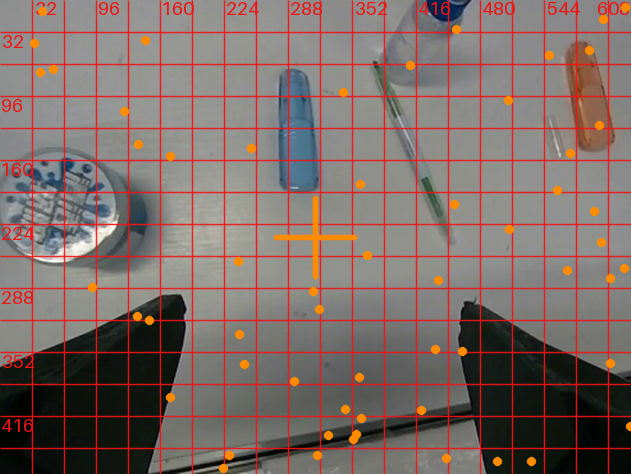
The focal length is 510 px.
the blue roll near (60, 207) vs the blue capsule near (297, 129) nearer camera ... The blue roll
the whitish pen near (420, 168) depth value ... 36.9cm
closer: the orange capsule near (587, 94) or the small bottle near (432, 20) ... The small bottle
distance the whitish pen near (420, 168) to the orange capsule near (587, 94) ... 14.7cm
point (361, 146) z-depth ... 36.8cm
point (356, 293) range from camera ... 36.0cm
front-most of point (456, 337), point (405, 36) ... Point (405, 36)
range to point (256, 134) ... 35.9cm
